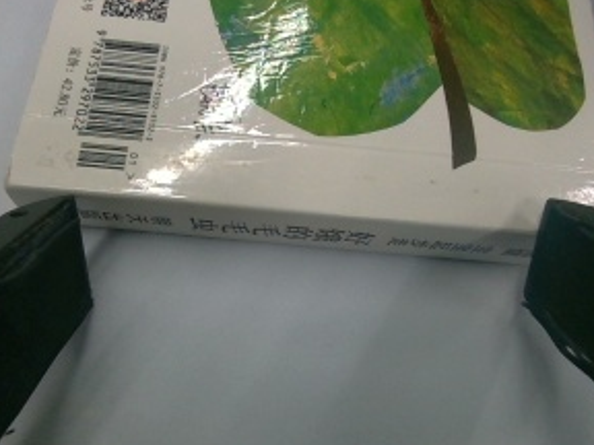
Quick one: depth of the surface at [471, 62]?
109 mm
Give me the range from the camera to the surface at [442, 169].
99 mm
Distance from the surface at [442, 169] to the surface at [161, 77]?
65 mm
Depth estimate for the surface at [64, 441], please.
83 mm
Please tell me the depth of the surface at [512, 11] as seen from the camera.
115 mm
i need the depth for the surface at [248, 433]
88 mm
Checking: how far is the surface at [161, 77] from my camera right now?
99 mm
What's the depth to the surface at [481, 172]?
98 mm
